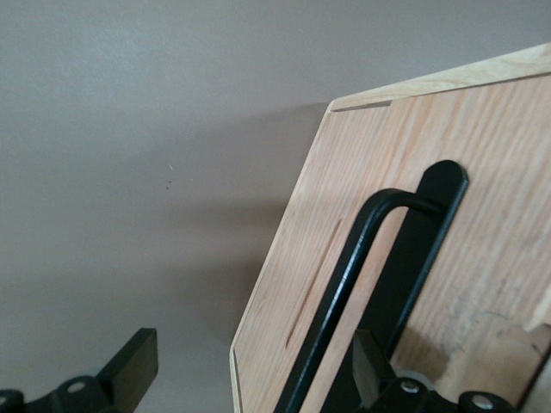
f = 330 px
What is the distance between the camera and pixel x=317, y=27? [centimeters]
roughly 36.2 centimeters

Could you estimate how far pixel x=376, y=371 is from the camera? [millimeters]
roughly 113 millimeters

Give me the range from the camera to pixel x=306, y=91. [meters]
roughly 0.375 meters

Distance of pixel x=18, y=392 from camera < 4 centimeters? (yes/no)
no

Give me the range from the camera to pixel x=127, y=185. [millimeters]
roughly 357 millimeters

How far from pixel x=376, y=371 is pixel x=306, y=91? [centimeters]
roughly 32.2 centimeters

